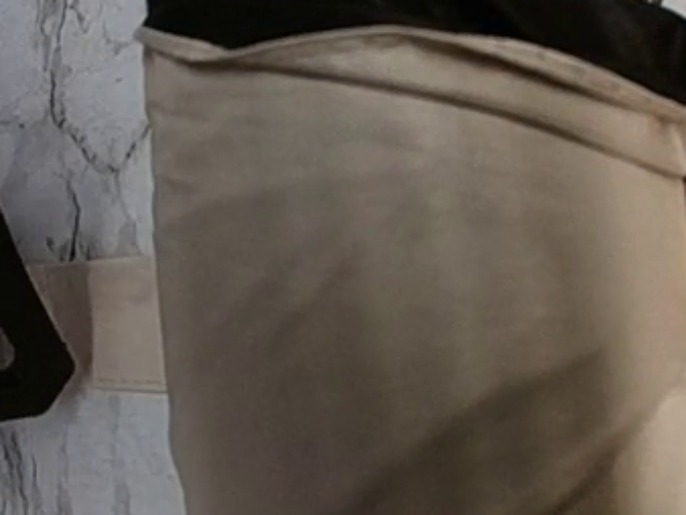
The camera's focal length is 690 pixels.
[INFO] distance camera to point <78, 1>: 17.9 centimetres
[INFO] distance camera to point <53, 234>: 16.8 centimetres
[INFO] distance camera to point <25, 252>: 17.4 centimetres
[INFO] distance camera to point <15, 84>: 18.8 centimetres
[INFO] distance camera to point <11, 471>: 16.7 centimetres
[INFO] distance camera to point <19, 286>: 11.8 centimetres
